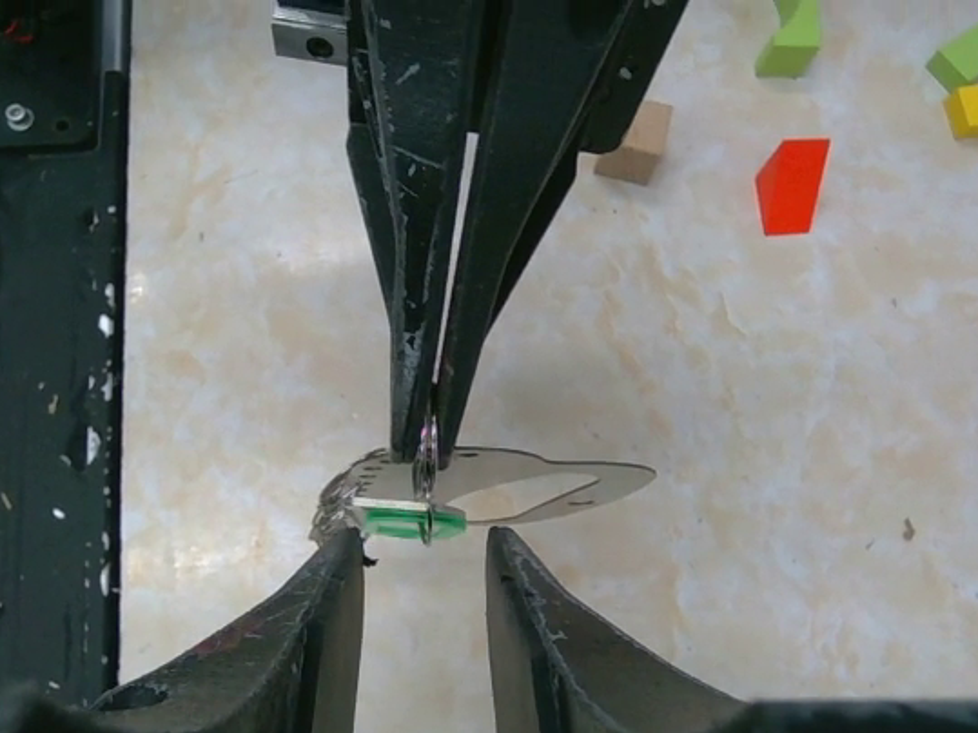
- the red block grasp width: 0.03m
- max dimension of the red block: 0.05m
